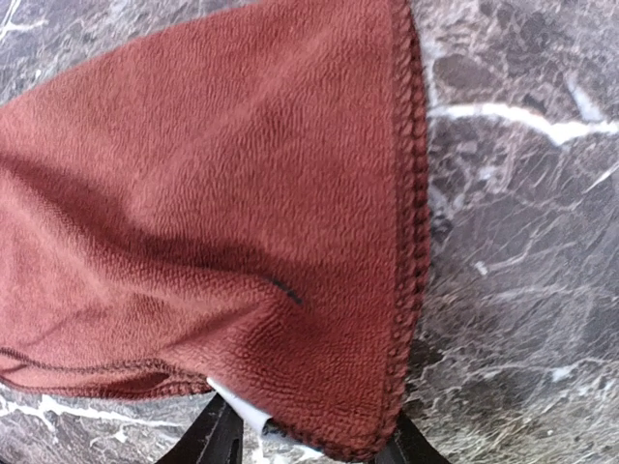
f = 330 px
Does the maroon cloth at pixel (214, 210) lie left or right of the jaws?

left

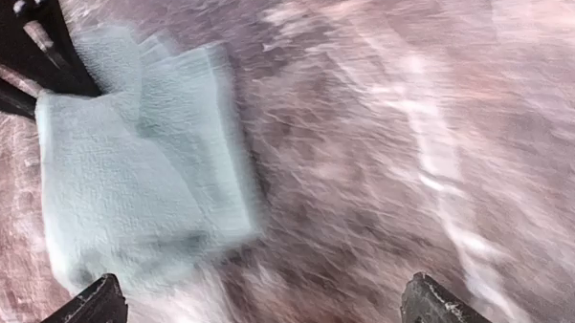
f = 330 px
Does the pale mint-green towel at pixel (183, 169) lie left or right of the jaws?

left

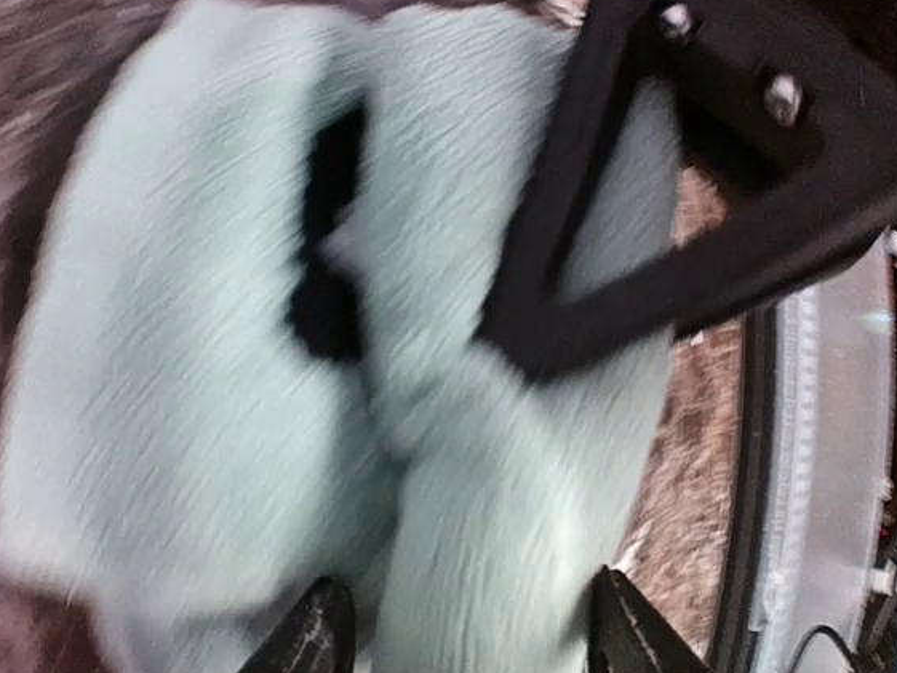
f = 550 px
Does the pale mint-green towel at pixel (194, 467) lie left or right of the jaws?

left

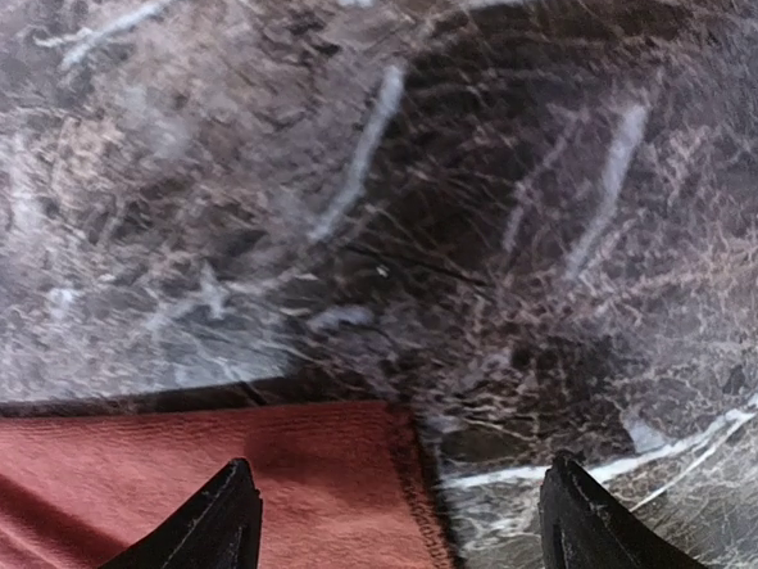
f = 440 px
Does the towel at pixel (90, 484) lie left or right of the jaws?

left

